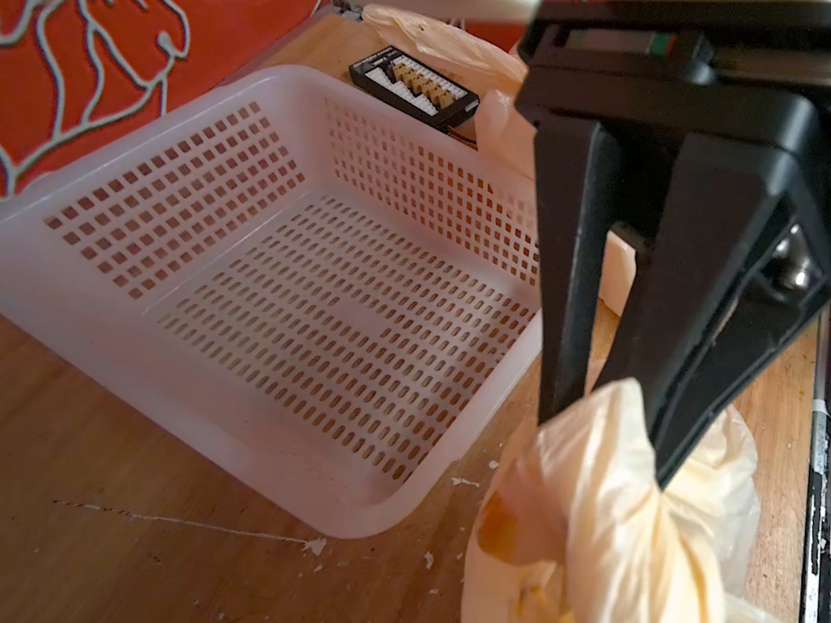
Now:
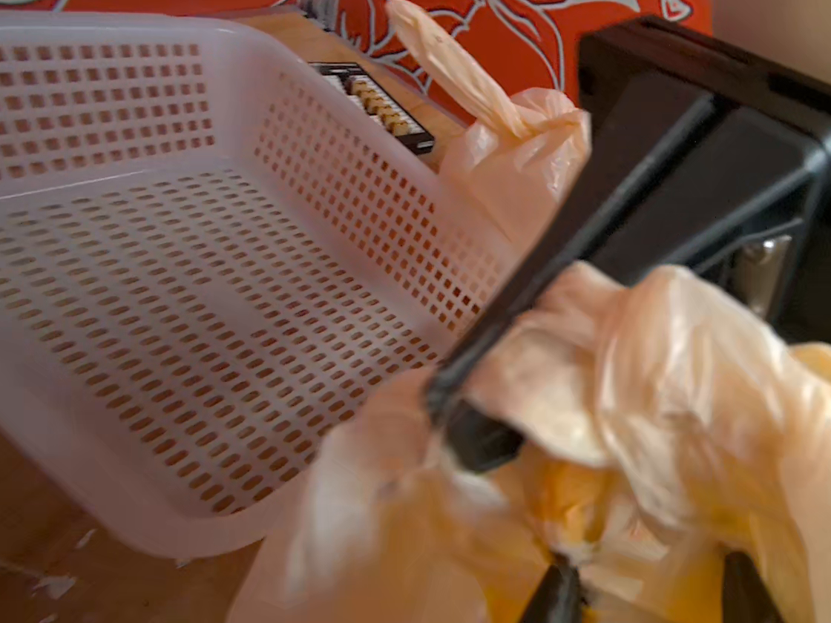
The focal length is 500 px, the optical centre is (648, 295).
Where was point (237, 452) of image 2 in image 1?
[397, 432]
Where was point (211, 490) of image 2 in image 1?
[387, 464]
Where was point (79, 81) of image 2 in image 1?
[191, 171]
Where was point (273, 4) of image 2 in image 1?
[312, 12]
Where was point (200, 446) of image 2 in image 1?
[371, 432]
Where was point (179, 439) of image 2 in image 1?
[356, 431]
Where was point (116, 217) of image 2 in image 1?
[261, 268]
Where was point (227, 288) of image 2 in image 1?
[353, 302]
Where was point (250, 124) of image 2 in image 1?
[322, 152]
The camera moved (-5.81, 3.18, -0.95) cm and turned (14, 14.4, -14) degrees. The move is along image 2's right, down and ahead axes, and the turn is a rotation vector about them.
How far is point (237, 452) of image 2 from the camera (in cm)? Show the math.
Same point in image 1: (397, 432)
Lens distortion: small, but non-square pixels can throw off triangulation
Estimated depth ≈ 30.7 cm
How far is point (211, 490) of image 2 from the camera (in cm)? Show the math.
Same point in image 1: (387, 464)
Lens distortion: small, but non-square pixels can throw off triangulation
Estimated depth ≈ 28.8 cm
